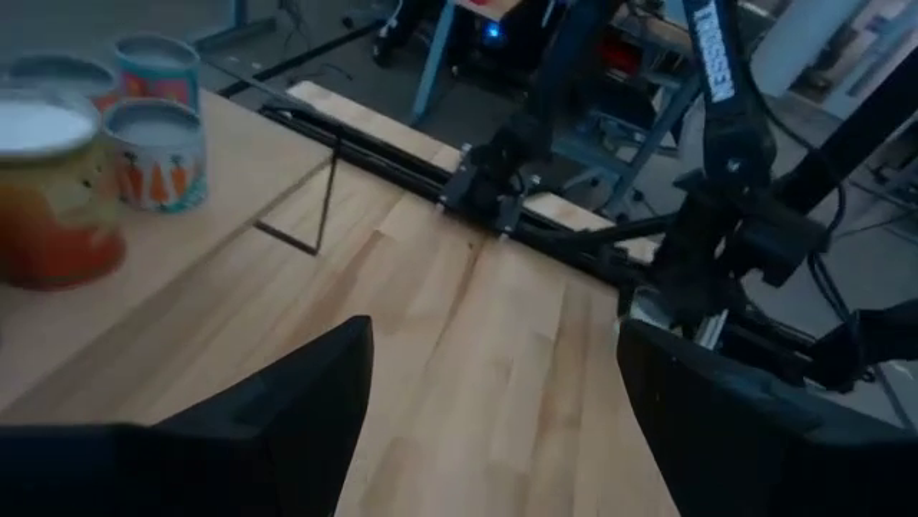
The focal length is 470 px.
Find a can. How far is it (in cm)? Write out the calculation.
Location: (62, 241)
Opposite edges: (63, 92), (63, 287)
Apparent size = 287 - 92 = 195 px
Actual size ≈ 11.2 cm
Distance from the camera = focal length × actual size / apparent size = 470 × 11.2 / 195 = 27.0 cm
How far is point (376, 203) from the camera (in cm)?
68.6
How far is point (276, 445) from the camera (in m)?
0.06
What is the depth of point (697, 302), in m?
0.53
